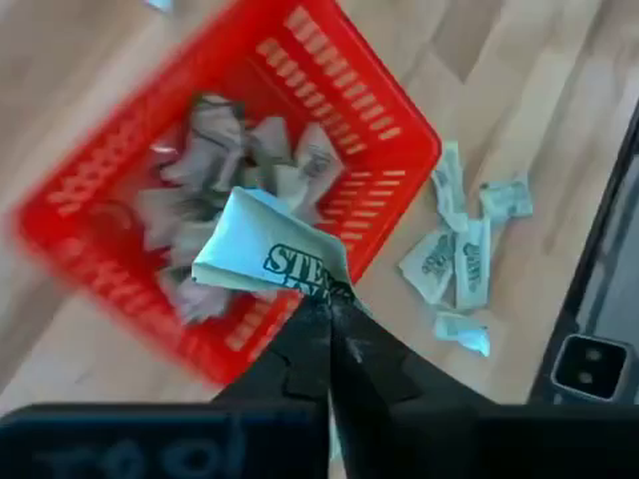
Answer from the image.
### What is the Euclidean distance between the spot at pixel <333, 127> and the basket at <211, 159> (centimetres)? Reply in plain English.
7.2 cm or so.

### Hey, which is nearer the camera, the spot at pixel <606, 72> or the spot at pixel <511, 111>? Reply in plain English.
That would be the spot at pixel <511, 111>.

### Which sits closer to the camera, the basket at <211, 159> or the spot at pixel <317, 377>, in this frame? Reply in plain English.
Closer: the spot at pixel <317, 377>

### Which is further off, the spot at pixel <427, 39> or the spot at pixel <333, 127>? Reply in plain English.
The spot at pixel <427, 39>, it's more distant.

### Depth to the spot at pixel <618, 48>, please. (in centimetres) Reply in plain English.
Its depth is about 41.2 cm.

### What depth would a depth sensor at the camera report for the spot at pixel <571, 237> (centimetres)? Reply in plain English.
Its depth is about 37.1 cm.

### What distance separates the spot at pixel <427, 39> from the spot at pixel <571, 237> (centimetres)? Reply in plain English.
Roughly 20.7 cm in a straight line.

